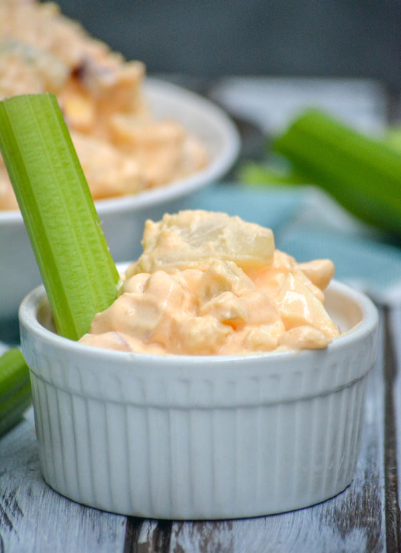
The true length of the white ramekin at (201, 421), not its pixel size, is 0.080 m.
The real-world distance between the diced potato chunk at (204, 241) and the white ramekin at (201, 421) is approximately 0.052 m.
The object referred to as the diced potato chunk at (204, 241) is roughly 0.034 m long.
